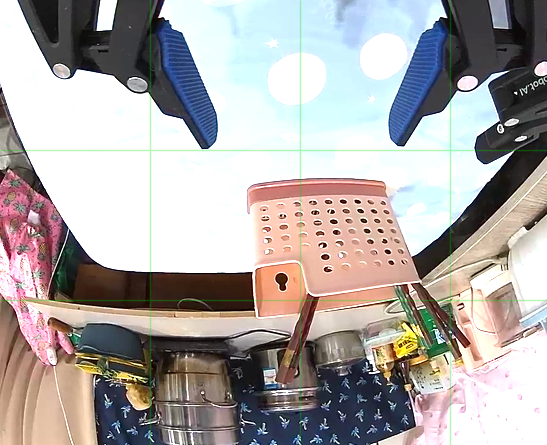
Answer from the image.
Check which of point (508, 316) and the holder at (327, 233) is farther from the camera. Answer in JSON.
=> {"value": "point (508, 316)"}
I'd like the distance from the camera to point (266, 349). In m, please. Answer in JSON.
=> {"value_m": 0.954}
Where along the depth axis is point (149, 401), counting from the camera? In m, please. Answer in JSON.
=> {"value_m": 0.796}
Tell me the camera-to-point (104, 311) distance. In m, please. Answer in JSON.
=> {"value_m": 0.637}
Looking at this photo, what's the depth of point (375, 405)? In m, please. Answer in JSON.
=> {"value_m": 1.081}
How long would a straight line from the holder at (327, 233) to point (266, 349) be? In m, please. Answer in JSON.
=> {"value_m": 0.784}
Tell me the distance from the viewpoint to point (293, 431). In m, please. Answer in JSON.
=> {"value_m": 0.976}
